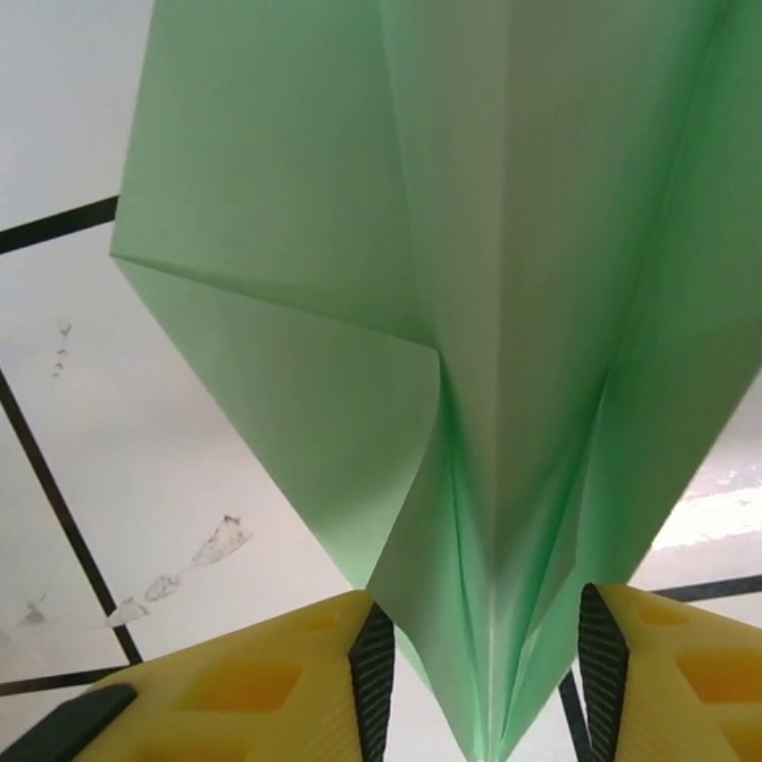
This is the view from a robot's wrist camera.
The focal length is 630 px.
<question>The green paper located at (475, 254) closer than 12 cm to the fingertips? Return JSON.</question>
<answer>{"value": true}</answer>
